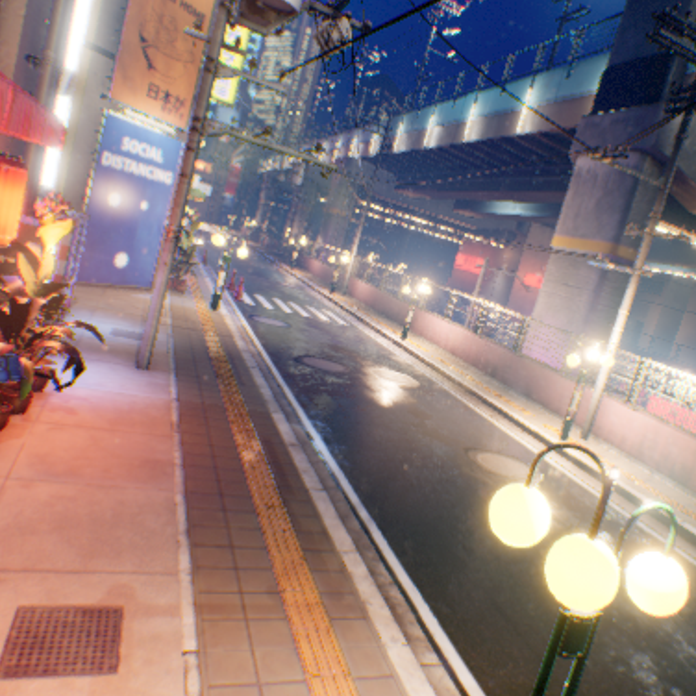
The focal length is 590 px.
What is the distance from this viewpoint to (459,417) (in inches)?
536

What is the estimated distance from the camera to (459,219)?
49117 mm

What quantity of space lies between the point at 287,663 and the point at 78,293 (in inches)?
514

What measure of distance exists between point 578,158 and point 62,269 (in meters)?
16.1

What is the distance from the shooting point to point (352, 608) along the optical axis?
519 centimetres

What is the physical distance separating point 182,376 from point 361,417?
338cm

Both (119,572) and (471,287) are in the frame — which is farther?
(471,287)

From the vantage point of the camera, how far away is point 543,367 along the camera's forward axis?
55.1 feet

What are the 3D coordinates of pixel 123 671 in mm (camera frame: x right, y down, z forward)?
(-1394, 2053, 4040)

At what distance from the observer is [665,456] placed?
474 inches

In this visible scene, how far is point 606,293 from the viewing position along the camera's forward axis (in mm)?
17347

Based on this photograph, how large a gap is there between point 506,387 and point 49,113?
14483 mm

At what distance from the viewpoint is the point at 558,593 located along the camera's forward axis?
2208 millimetres

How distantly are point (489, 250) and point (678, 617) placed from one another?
52.4 m

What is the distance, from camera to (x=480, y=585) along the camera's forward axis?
21.1 feet

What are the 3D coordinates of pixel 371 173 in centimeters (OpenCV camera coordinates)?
(210, -1376, 4616)

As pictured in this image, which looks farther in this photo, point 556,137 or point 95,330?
point 556,137

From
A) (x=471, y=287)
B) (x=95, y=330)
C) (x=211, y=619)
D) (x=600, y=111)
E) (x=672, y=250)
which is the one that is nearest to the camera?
(x=211, y=619)

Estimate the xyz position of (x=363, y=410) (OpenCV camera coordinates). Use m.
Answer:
(0.41, 1.25, 12.21)

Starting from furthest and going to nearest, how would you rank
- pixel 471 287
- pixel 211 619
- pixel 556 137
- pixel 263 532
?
pixel 471 287, pixel 556 137, pixel 263 532, pixel 211 619

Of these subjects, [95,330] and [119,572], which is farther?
[95,330]

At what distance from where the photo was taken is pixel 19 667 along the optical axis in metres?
3.92

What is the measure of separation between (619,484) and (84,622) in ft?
30.9
